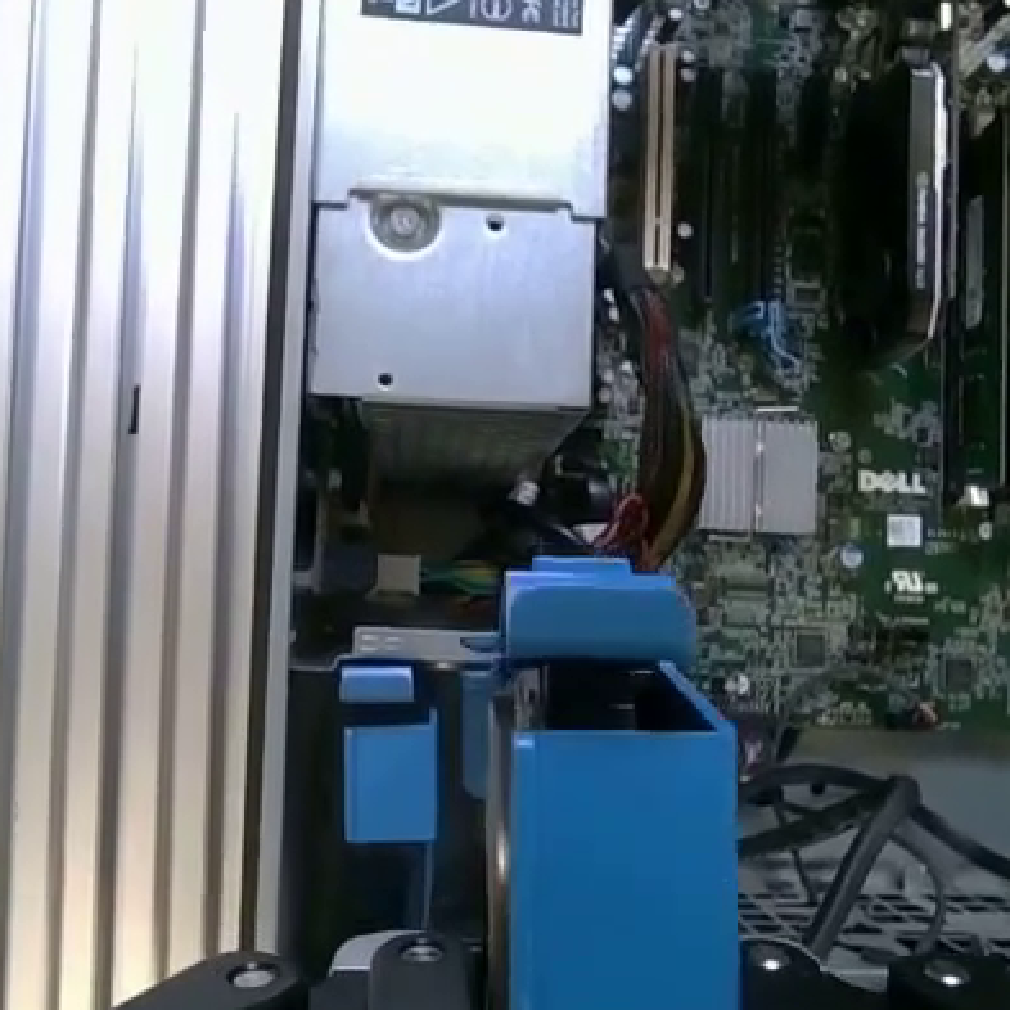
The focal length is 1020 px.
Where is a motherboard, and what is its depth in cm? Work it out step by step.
Pixel: (980, 515)
Opposite edges: (948, 4), (954, 726)
Size in the image = sqrt((954 - 948)^2 + (726 - 4)^2) = 722 px
Real size: about 25.0 cm
Distance = focal length * real size / size in the image = 1020 * 25.0 / 722 = 35.3 cm
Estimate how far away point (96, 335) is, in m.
0.377
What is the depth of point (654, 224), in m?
0.372
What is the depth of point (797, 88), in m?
0.385
